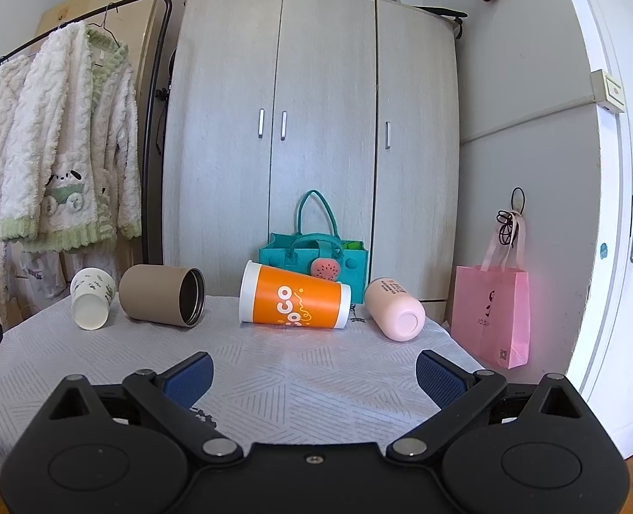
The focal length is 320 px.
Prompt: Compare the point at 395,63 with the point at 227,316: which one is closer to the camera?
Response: the point at 227,316

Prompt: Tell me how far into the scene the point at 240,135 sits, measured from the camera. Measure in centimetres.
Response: 96.1 centimeters

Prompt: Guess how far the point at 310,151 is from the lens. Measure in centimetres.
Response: 101.1 centimeters

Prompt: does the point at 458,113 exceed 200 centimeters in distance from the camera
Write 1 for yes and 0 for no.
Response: 0

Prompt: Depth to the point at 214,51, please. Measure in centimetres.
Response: 88.9 centimeters

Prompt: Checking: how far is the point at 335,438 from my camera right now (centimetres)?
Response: 20.5 centimeters

